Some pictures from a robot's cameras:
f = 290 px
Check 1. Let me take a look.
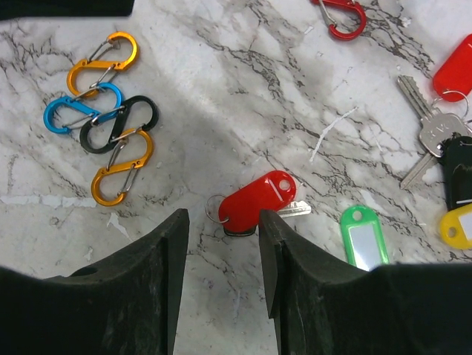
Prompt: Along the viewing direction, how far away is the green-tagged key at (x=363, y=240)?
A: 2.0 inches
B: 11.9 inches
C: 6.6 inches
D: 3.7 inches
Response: C

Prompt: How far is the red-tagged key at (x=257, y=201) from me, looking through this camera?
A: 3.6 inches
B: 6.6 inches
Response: B

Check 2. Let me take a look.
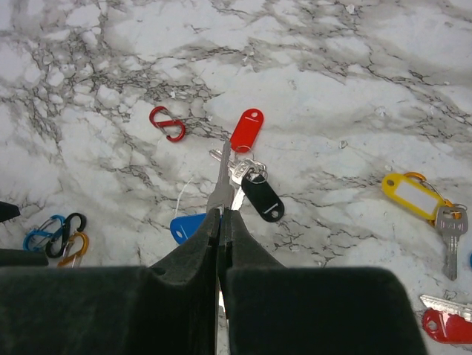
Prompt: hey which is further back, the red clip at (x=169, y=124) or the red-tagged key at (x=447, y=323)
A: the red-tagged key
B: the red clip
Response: B

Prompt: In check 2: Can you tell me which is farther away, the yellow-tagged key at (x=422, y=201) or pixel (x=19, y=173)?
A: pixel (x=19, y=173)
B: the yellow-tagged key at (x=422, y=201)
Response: A

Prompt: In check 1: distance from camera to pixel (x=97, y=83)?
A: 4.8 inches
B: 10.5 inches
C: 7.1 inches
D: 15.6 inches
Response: C

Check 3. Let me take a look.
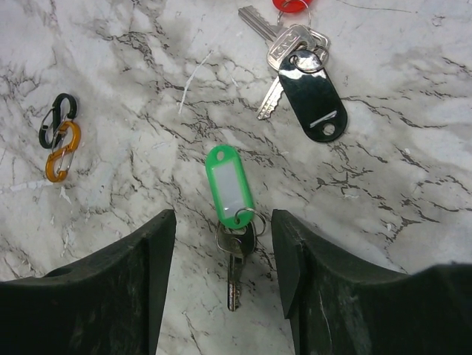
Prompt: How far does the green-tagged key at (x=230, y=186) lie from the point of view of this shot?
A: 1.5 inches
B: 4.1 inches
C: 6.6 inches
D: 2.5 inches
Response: C

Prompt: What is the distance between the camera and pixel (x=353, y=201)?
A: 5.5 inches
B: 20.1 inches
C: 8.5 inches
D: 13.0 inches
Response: A

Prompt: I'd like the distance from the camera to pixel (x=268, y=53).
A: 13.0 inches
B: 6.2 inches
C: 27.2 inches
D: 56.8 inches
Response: B

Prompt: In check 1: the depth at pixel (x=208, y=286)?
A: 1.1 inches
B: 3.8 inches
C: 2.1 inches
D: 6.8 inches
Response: D

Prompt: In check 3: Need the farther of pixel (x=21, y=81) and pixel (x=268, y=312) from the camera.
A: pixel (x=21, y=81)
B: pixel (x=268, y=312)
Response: A

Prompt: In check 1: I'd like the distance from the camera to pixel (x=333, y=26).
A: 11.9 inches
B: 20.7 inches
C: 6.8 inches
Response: C

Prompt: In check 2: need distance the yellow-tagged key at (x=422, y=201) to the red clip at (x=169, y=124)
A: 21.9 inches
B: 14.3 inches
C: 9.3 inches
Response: C

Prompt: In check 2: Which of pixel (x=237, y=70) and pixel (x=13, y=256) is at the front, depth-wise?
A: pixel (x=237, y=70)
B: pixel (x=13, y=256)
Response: B

